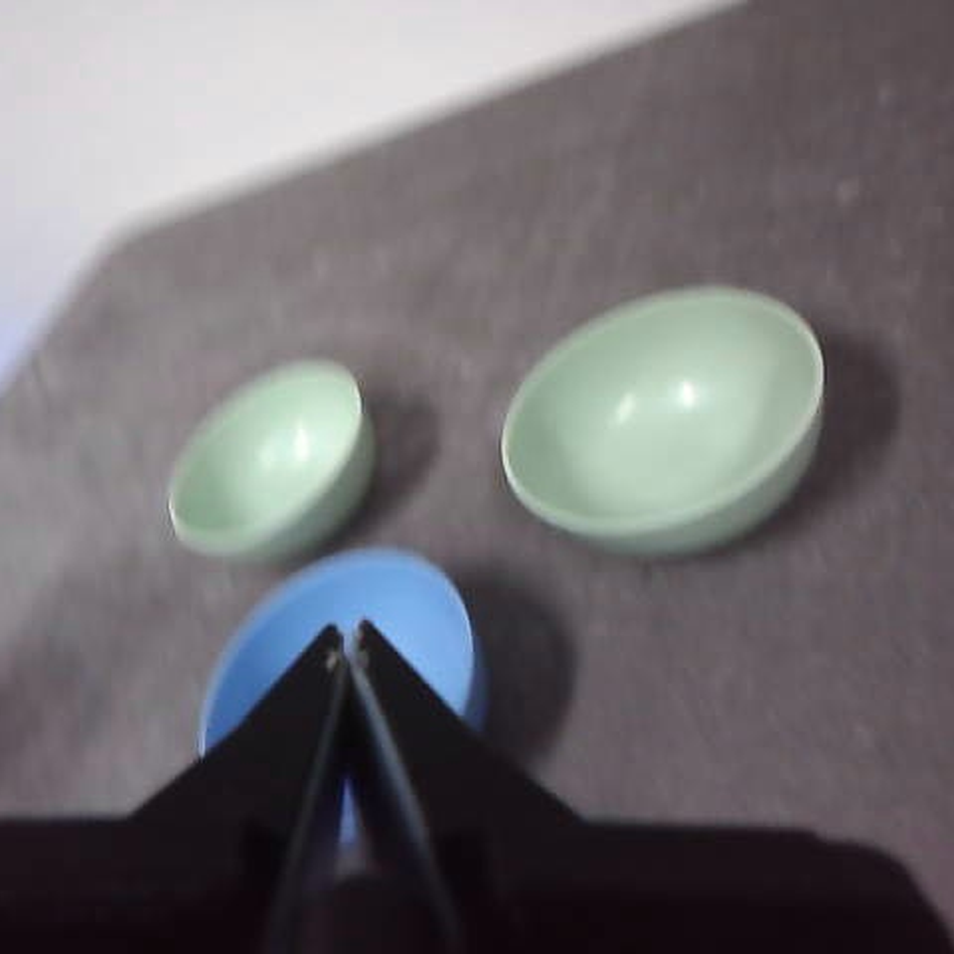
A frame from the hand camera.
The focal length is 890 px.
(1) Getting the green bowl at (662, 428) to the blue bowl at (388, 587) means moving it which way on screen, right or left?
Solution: Left.
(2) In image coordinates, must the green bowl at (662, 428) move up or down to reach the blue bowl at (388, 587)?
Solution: Down.
